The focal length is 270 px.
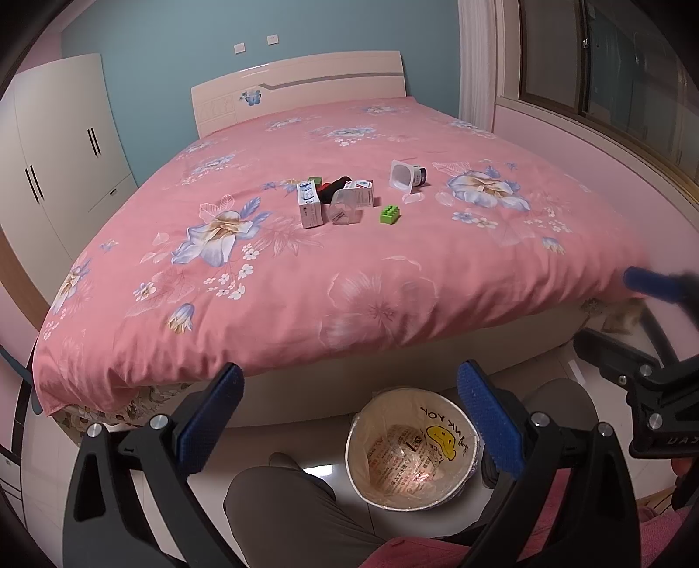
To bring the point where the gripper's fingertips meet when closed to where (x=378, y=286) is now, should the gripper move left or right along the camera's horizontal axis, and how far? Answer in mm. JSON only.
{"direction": "right", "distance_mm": 32}

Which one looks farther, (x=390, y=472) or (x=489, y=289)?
(x=390, y=472)

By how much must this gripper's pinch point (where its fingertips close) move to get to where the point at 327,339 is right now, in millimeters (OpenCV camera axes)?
(-30, 24, 188)

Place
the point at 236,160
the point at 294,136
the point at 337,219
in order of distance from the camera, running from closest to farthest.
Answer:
the point at 337,219 < the point at 236,160 < the point at 294,136

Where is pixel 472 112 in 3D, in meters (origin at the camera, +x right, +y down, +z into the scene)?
(1.002, -1.490, 1.714)

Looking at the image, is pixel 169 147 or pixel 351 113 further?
pixel 169 147

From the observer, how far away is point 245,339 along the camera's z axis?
0.313 metres

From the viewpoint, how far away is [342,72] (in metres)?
1.621

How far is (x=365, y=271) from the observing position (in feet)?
1.111

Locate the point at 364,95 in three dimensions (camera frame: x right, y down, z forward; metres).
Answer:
(0.093, -1.608, 1.783)

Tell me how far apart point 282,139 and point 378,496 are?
4.346 ft

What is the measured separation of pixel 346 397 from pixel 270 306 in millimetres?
429

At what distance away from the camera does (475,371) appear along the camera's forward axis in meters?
0.097

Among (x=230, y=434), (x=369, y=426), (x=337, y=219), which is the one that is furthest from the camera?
(x=230, y=434)

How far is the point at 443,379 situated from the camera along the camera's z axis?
69.4 centimetres

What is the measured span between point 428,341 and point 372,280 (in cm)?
12.1

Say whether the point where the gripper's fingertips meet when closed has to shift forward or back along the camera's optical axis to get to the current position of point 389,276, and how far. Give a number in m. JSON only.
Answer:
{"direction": "forward", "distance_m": 0.202}

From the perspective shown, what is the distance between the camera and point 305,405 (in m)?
0.653

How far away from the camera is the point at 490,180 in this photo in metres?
0.566

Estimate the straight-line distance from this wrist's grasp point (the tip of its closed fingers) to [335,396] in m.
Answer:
0.565

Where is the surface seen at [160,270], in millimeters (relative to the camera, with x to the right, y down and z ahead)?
(-377, -39, 424)

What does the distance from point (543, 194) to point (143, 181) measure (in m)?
3.002

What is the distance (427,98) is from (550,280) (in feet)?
7.540

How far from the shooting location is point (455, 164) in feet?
2.033

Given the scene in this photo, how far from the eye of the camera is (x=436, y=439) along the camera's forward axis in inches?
22.03

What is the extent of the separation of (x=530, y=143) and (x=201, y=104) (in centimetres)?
254.1

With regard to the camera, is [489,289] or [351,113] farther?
[351,113]
